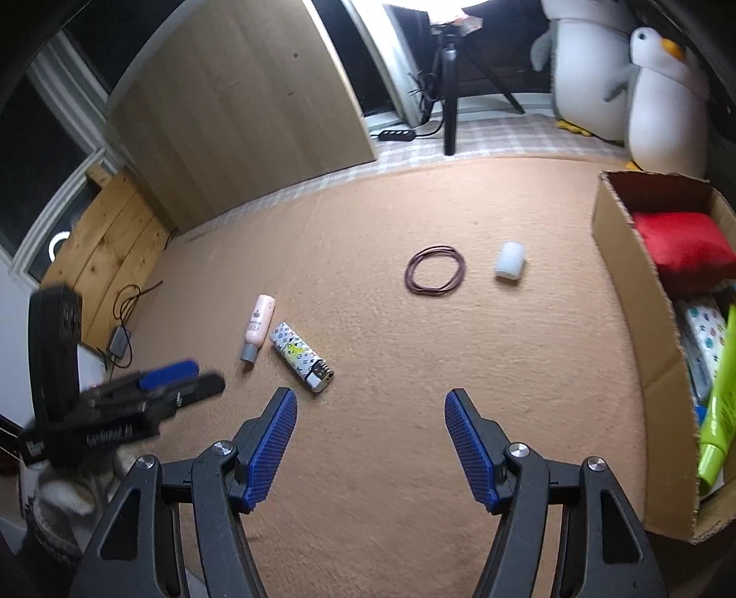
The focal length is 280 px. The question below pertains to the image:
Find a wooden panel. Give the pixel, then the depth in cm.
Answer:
[239,106], 32.8 cm

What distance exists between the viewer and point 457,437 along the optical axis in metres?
0.096

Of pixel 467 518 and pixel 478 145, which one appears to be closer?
pixel 467 518

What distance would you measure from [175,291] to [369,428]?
0.459 meters

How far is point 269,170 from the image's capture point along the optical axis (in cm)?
42.6

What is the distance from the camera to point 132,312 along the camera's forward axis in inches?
20.76

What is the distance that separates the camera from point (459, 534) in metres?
0.132

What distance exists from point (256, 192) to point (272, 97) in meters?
0.193

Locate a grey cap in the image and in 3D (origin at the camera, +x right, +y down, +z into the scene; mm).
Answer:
[249,353], at (-116, 33, 259)

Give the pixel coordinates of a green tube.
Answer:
[718,414]

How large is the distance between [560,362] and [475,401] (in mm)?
66

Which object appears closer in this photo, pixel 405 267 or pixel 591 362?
pixel 591 362

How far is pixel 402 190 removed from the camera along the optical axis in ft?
1.020

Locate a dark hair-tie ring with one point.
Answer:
(434, 269)

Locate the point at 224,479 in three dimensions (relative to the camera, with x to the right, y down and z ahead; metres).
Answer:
(-0.039, 0.043, 0.061)

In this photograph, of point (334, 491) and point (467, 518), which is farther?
point (334, 491)

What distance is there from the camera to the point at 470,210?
0.836ft

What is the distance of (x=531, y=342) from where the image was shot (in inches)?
6.86

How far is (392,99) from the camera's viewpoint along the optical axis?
0.380 meters

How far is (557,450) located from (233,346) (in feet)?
1.038

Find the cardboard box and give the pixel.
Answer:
[644, 331]

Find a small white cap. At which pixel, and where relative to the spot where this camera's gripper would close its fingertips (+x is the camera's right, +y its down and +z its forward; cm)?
(509, 260), offset (10.9, -8.2, 7.0)

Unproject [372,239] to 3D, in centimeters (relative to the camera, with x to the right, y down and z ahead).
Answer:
(0.3, -8.3, 28.6)
